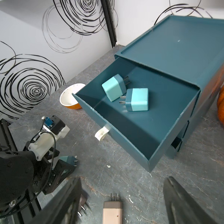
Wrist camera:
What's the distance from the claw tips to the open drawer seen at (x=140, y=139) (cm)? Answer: 13.3 centimeters
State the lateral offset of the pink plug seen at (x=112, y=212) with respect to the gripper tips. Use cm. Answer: left by 2.2 centimeters
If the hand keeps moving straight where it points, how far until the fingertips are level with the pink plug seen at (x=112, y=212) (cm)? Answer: 8.9 centimeters
